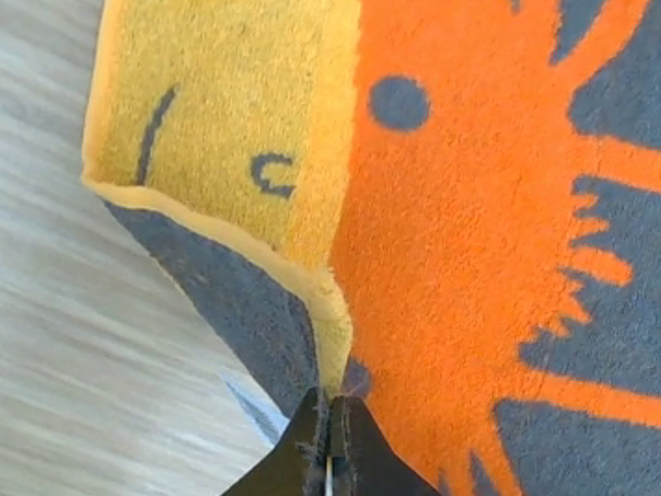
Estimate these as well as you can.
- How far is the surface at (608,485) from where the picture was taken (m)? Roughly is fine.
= 0.27
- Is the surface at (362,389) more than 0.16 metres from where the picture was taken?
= Yes.
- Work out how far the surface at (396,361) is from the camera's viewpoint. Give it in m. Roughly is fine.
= 0.26
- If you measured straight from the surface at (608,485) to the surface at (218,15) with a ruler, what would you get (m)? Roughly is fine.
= 0.22
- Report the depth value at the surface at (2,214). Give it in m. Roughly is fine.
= 0.23
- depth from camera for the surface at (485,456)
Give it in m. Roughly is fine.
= 0.27
